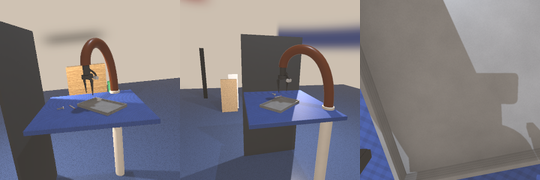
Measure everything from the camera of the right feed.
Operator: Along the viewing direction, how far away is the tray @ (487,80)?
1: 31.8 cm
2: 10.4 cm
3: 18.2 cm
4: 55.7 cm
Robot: 3
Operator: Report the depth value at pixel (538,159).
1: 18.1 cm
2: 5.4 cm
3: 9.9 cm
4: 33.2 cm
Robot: 1
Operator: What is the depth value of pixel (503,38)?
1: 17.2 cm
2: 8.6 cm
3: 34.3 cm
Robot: 1
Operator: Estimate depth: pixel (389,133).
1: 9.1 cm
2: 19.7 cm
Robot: 2
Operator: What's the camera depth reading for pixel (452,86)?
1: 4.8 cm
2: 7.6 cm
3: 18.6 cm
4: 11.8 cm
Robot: 3
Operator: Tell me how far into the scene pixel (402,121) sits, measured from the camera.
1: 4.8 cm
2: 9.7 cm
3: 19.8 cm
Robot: 3
